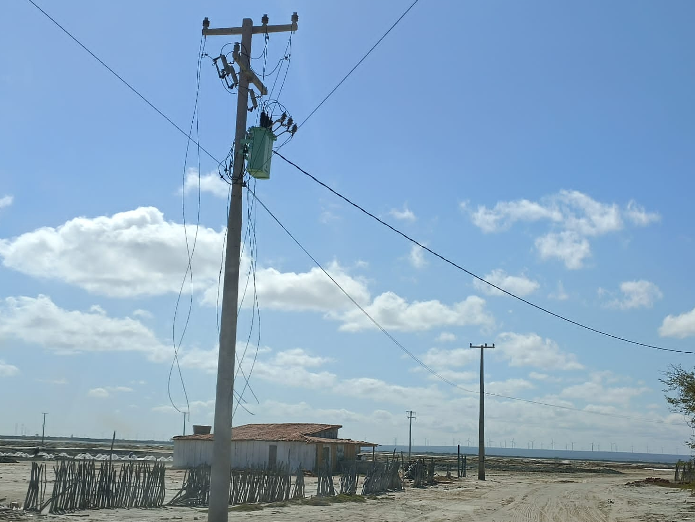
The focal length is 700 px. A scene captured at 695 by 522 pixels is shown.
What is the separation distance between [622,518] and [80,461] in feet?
56.0

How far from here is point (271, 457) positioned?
44.8m

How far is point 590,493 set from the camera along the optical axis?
1532 inches

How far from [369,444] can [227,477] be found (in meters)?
35.4

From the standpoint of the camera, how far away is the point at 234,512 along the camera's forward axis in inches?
798

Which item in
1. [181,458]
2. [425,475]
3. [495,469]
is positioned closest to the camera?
[425,475]

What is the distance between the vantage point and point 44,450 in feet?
255

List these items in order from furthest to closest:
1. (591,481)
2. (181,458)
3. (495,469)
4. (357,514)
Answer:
(495,469) > (591,481) > (181,458) > (357,514)

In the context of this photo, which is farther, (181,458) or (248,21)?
(181,458)

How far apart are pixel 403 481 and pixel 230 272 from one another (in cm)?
2590

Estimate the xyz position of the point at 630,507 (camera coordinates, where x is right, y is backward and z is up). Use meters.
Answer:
(11.48, -28.86, -9.97)

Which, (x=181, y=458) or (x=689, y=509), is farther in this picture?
(x=181, y=458)

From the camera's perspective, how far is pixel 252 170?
54.1ft

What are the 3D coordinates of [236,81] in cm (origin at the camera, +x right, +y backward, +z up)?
(-267, -1679, 429)

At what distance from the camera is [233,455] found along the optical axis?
1779 inches

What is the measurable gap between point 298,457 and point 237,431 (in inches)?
382

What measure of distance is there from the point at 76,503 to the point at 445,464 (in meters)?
63.7

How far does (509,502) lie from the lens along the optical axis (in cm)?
2911

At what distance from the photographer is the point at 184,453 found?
48.2 meters

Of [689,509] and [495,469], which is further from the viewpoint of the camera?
[495,469]

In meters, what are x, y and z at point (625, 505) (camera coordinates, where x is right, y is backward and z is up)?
(11.54, -29.61, -10.17)

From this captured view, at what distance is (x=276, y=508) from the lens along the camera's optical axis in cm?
2215

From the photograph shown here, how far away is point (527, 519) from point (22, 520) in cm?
1428
